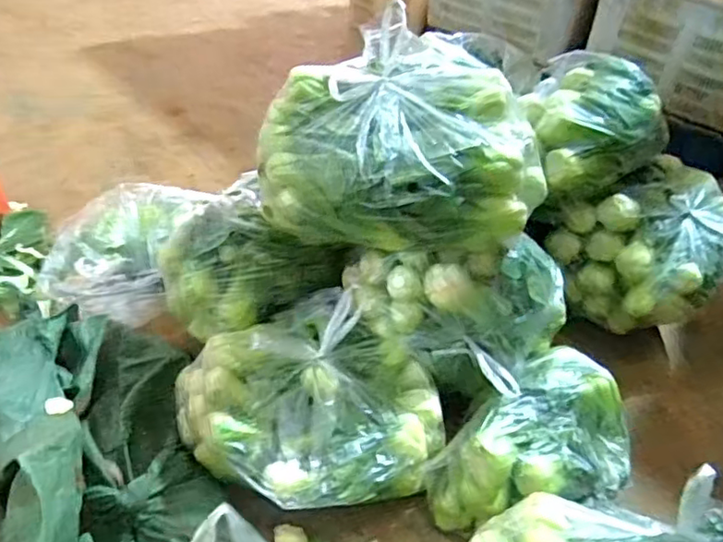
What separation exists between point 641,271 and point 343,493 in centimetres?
66.3

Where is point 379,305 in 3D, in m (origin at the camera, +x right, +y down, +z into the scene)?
(0.027, 0.053, 0.930)

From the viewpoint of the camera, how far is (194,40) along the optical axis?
250.6 centimetres

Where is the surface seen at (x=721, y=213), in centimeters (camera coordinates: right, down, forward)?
(67.9, -10.8, 116.2)

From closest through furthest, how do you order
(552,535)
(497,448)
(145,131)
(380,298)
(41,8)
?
(552,535) → (497,448) → (380,298) → (145,131) → (41,8)

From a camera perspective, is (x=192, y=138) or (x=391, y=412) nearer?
(x=391, y=412)

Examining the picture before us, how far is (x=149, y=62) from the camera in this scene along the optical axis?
7.586 ft

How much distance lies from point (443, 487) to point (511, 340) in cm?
23.6

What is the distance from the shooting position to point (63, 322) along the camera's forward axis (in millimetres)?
1023

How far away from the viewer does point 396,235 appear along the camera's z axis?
839 mm

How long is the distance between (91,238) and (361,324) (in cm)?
60.0

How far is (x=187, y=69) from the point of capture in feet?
7.76

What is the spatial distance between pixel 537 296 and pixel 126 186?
823mm

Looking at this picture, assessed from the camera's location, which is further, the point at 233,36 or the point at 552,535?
the point at 233,36

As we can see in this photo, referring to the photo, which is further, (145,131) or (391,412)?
(145,131)

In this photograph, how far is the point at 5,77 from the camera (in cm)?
183.4

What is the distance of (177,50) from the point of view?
2.42 m

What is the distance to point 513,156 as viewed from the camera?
81.8cm

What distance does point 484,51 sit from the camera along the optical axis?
1328mm

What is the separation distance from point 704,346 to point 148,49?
2162mm

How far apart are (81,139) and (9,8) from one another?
120.6 cm

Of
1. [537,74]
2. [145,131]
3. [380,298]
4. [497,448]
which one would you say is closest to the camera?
[497,448]

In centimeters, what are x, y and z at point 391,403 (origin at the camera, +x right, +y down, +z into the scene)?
(4.3, 19.3, 88.6)
